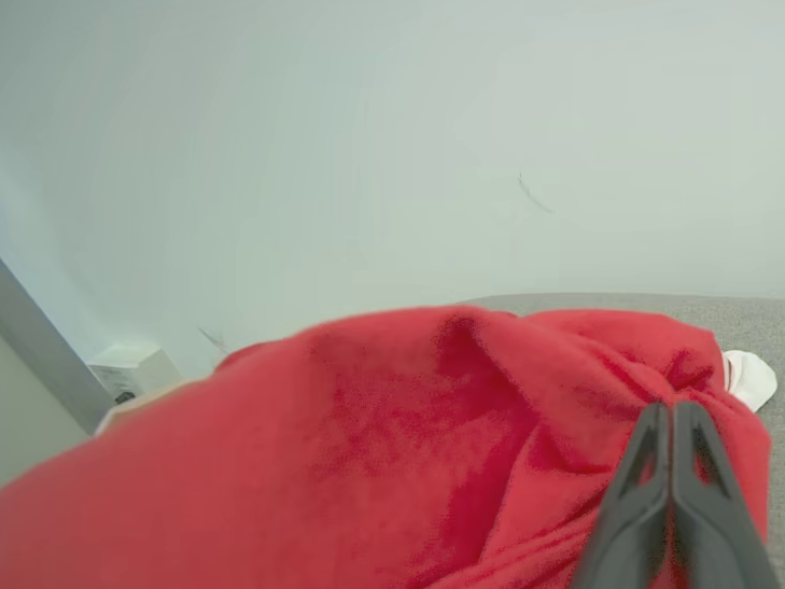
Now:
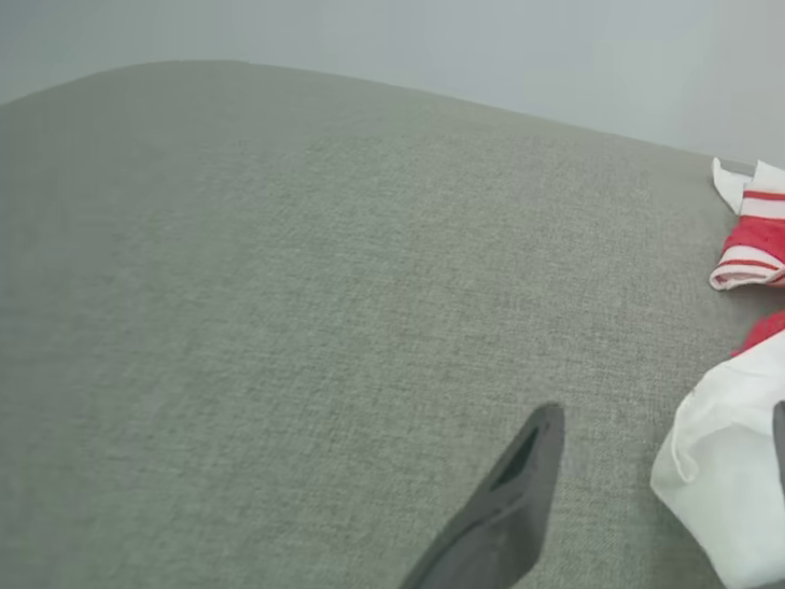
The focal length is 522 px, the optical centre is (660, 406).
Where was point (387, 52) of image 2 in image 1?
[656, 222]
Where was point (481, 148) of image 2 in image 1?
out of view
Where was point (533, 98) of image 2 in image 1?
out of view
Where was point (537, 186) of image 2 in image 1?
out of view
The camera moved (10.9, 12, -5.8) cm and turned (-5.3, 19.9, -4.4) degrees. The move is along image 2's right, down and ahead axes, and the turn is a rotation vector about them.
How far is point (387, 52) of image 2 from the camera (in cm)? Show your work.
In image 1: (656, 222)
Lens distortion: too large to triangulate
Depth ~ 44.9 cm
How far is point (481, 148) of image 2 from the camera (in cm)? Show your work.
In image 1: out of view, so can't triangulate
Depth ~ 27.5 cm
